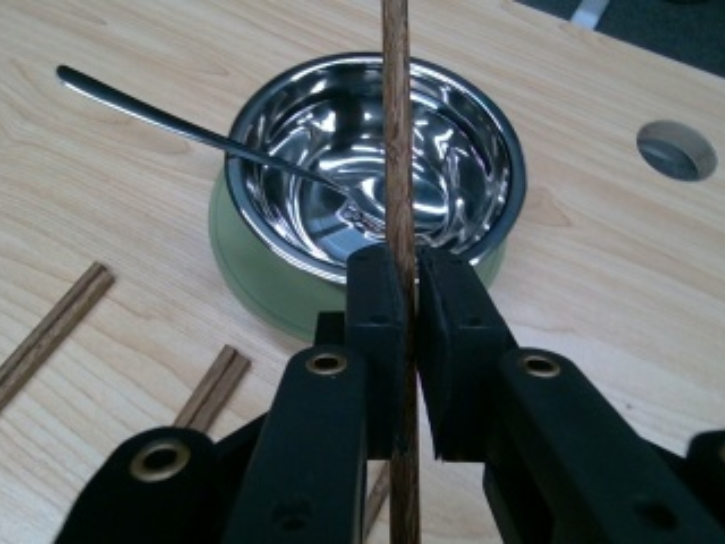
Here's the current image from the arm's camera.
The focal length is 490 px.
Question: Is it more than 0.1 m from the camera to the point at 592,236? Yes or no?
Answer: Yes.

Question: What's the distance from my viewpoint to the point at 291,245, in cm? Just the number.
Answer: 20.1

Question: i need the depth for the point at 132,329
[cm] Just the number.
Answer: 23.6

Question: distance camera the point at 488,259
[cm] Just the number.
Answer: 25.9

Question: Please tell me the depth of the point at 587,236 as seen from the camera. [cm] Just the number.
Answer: 27.5

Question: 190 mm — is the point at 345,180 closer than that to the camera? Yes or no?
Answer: No.

